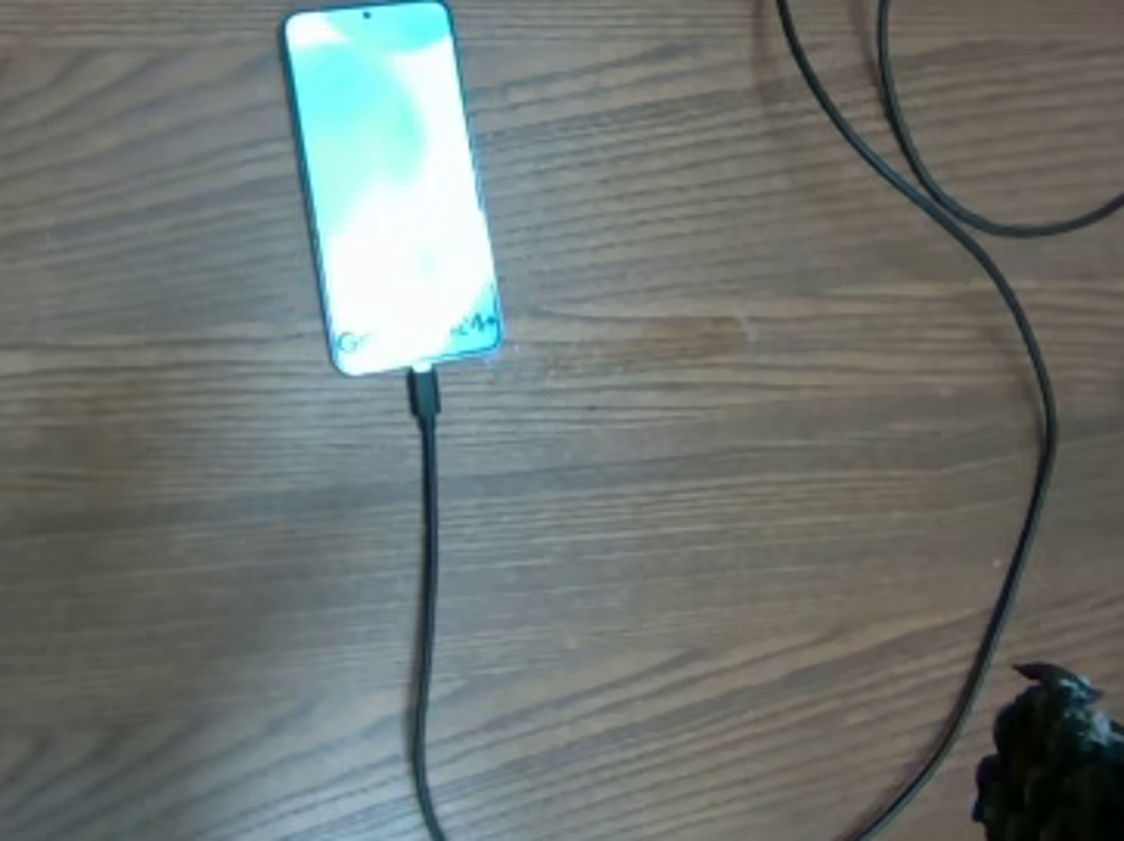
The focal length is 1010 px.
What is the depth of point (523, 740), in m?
0.458
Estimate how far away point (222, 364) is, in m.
0.433
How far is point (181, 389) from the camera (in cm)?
43.0
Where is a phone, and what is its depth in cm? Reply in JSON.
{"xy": [371, 54], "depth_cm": 43.7}
